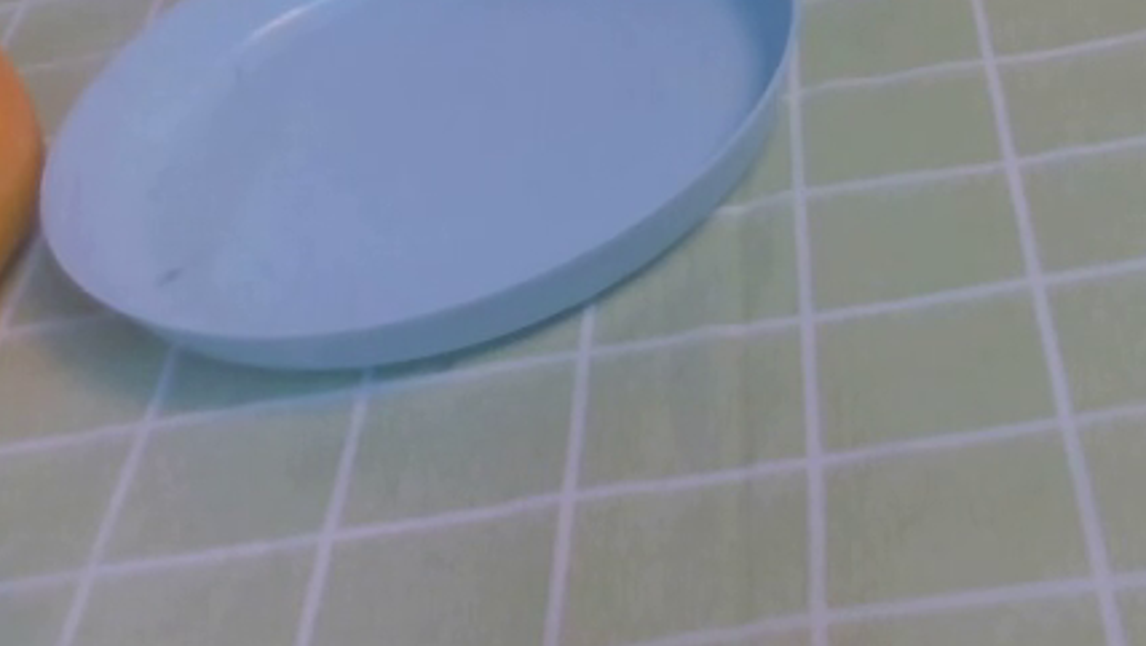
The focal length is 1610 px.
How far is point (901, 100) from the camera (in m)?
0.38
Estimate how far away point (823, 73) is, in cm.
39.5
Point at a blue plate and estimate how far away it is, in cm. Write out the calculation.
Pixel: (429, 103)
Endpoints: (49, 247), (794, 10)
Span in pixels = sqrt((794 - 49)^2 + (247 - 10)^2) = 782 px
Physical span: about 18.0 cm
Distance = focal length * physical span / span in pixels = 1610 * 18.0 / 782 = 37.1 cm
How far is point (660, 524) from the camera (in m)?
0.30
